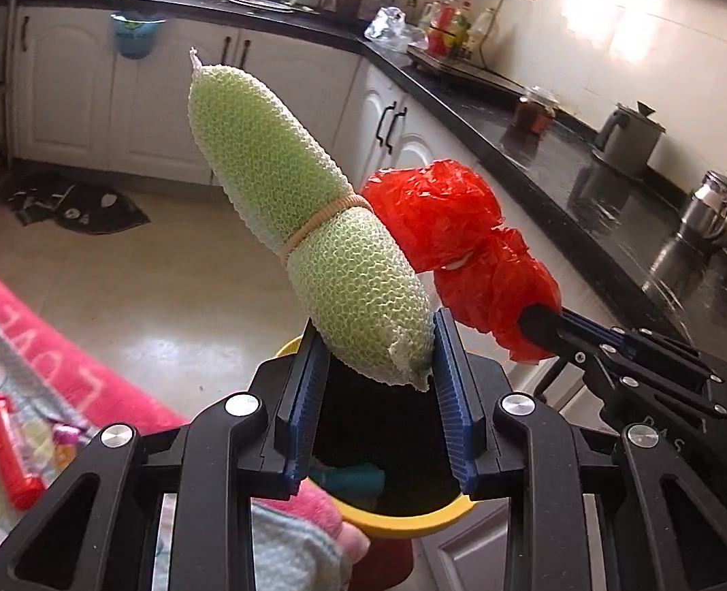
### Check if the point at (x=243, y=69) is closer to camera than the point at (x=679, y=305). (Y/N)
N.

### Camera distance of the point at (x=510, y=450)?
7.3 cm.

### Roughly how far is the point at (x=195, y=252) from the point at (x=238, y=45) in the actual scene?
68.4 cm.

